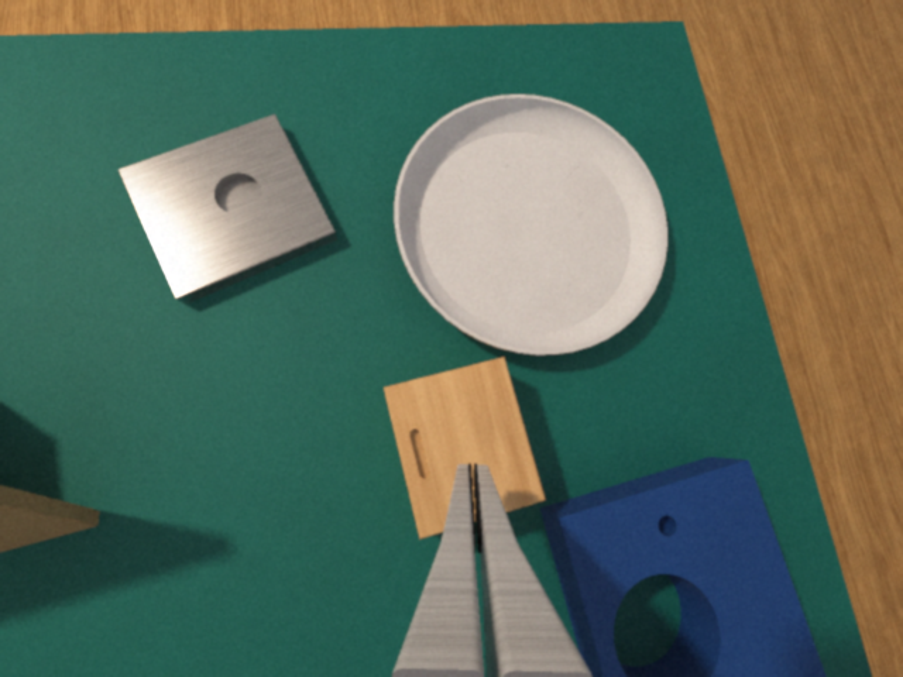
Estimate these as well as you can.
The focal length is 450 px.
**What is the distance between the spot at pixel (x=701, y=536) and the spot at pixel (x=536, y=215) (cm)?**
17.1

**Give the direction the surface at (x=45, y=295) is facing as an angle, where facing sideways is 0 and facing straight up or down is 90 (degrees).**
90

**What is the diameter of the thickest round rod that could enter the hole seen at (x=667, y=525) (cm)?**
0.8

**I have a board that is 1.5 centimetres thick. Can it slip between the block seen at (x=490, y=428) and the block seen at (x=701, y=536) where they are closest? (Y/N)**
N

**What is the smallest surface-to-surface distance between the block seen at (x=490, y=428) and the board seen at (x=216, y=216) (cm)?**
8.1

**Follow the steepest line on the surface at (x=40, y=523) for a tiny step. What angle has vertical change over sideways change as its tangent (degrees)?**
71

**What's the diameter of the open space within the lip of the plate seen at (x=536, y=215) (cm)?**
13.8

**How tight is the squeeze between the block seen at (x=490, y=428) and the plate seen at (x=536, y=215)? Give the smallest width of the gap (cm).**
0.6

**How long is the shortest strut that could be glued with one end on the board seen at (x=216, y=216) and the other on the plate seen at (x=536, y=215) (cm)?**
2.9

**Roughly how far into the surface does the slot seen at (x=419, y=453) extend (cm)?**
0.3

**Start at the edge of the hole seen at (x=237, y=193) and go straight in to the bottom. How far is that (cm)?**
0.5

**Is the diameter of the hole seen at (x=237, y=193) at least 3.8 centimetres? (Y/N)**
N

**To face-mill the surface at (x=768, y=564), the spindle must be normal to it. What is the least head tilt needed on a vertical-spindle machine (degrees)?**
0

